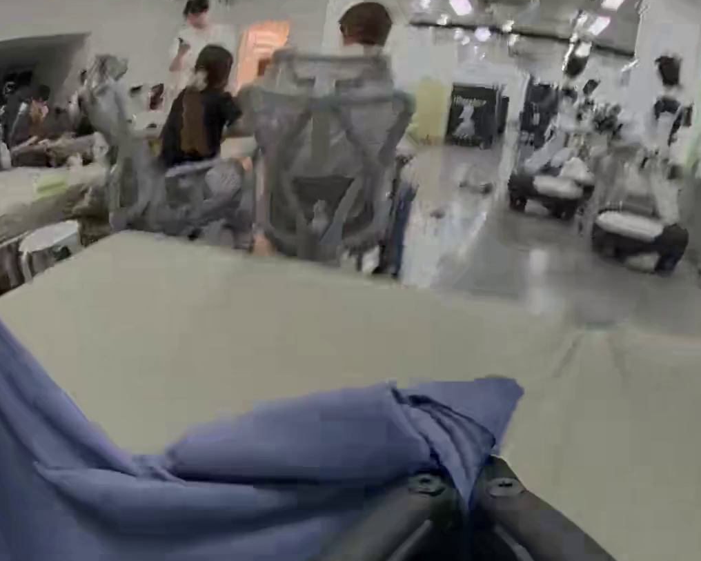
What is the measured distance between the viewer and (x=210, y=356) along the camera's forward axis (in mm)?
700

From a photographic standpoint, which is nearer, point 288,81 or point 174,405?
point 174,405

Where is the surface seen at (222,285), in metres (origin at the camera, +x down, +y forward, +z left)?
(0.010, 0.952, 0.317)

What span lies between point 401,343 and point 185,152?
1.461 m

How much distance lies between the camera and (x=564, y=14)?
17.971ft

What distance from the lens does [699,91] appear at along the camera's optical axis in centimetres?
214.6

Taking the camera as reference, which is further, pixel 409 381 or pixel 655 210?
pixel 655 210

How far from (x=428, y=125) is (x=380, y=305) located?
7097mm

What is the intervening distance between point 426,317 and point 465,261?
1632mm

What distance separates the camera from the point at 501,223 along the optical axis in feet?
10.021

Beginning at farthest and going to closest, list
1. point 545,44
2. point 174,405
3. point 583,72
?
point 545,44
point 583,72
point 174,405

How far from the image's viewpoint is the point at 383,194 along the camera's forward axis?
134.2 centimetres

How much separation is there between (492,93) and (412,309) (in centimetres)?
705.2

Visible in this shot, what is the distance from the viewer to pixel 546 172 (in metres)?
3.267

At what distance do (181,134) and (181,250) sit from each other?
30.84 inches

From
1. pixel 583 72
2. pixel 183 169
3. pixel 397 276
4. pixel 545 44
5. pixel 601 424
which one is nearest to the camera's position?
pixel 601 424

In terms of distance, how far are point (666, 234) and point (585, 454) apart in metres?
2.394

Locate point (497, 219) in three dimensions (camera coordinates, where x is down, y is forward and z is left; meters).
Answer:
(-0.526, 3.130, -1.220)

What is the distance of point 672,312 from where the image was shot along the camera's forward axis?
1678 mm

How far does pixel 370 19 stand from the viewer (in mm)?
1256

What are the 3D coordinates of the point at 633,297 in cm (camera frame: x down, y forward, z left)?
(9.4, 186.2, -162.9)

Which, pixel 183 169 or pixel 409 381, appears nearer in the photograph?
pixel 409 381

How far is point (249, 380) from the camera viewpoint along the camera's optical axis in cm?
64.3
